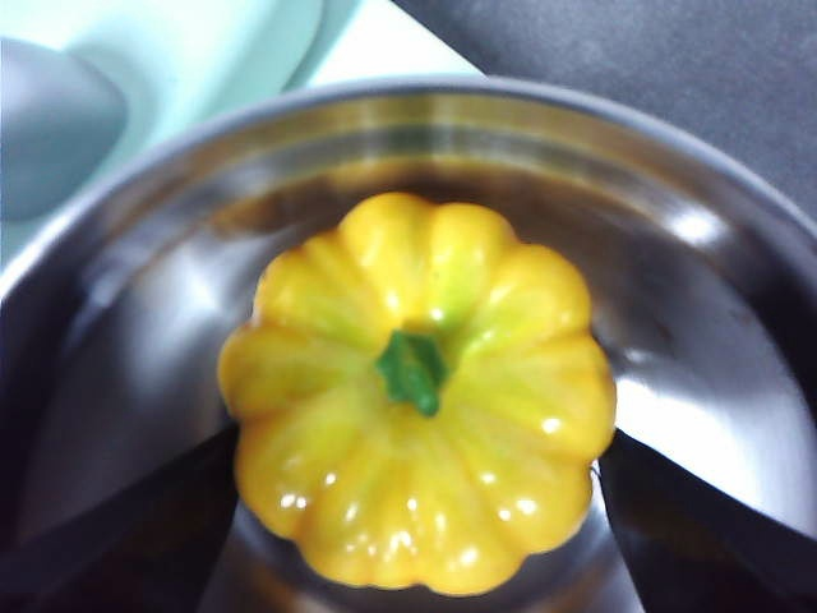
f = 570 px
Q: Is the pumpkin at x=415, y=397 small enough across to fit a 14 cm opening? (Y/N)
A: Y
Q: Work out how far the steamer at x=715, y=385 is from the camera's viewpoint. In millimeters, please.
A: 148 mm
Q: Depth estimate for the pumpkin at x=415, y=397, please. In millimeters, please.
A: 91 mm
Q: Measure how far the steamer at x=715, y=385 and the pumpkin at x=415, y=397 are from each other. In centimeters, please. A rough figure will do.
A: 10 cm
